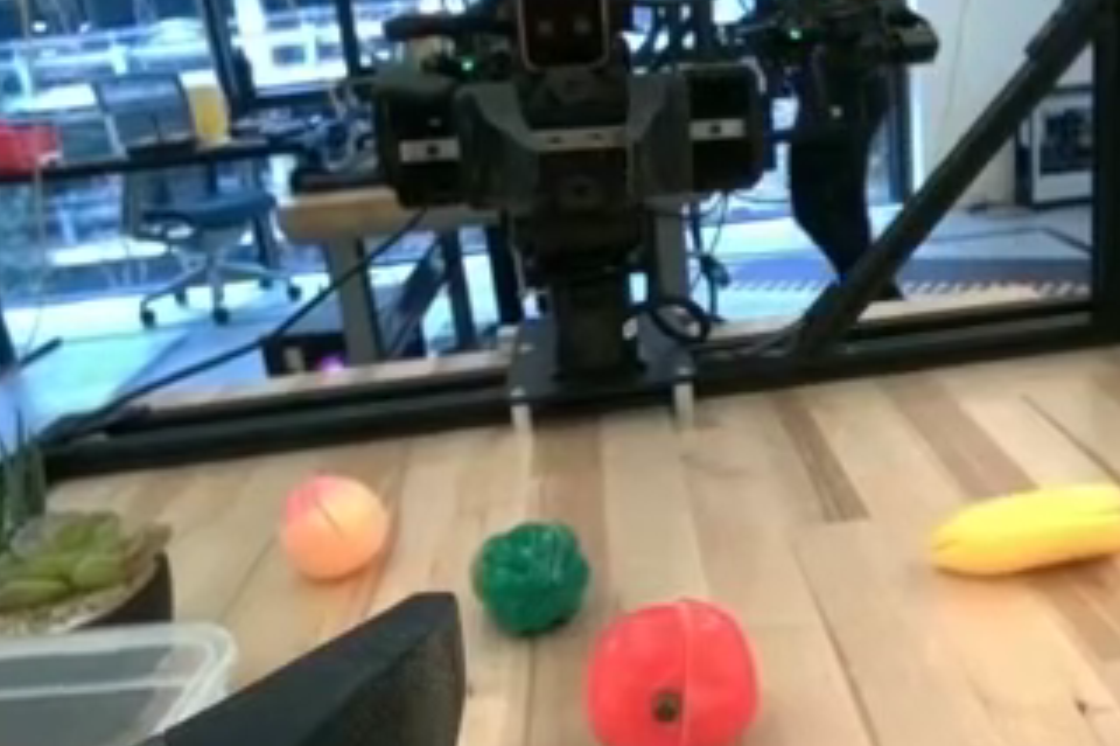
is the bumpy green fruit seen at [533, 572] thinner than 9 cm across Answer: Yep
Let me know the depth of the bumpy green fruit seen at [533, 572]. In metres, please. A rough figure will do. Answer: The bumpy green fruit seen at [533, 572] appears at a camera distance of 0.48 m.
